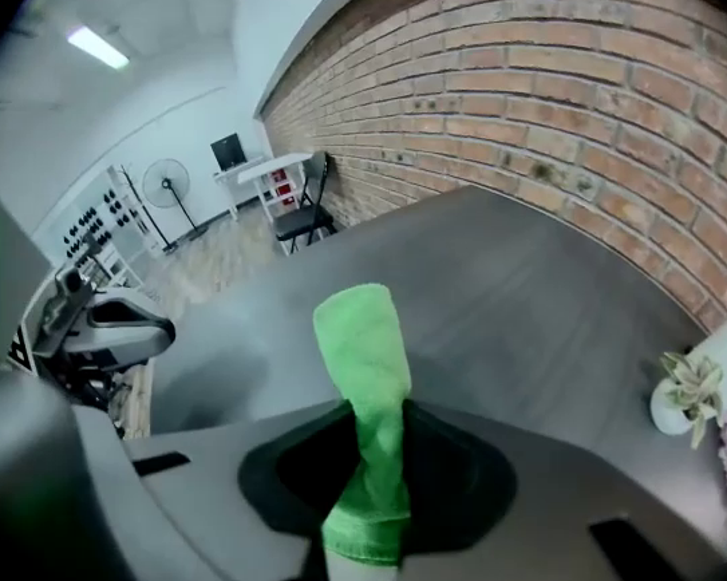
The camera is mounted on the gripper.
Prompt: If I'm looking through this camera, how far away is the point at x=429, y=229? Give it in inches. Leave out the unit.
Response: 13.6

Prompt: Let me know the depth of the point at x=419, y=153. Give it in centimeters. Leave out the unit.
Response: 59.2

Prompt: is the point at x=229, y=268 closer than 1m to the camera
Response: no

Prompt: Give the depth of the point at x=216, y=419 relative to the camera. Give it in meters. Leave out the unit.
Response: 0.171

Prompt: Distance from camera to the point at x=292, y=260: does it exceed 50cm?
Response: no

